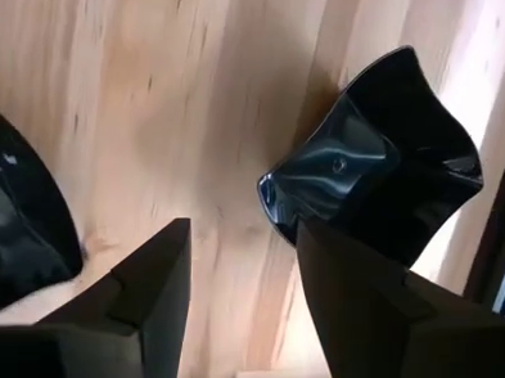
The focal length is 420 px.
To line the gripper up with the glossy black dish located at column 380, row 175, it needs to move 0.068 m to the right.
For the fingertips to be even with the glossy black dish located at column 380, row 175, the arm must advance 0.081 m.
